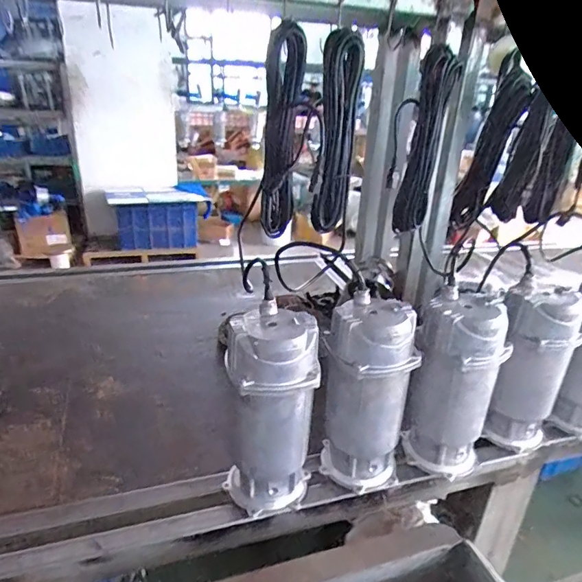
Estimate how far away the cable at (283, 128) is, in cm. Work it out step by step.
Edges: (289, 18), (269, 237)
True size ~ 39.3 cm
Size in pixels = sqrt((289 - 269)**2 + (237 - 18)**2) = 220 px
Focal length ~ 460 px
Depth = focal length * true size / size in pixels = 460 * 39.3 / 220 = 82.2 cm
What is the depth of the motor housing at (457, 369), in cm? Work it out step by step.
Edges: (474, 293), (443, 474)
True size ~ 30.7 cm
Size in pixels = sqrt((474 - 443)**2 + (474 - 293)**2) = 184 px
Depth = focal length * true size / size in pixels = 460 * 30.7 / 184 = 76.8 cm
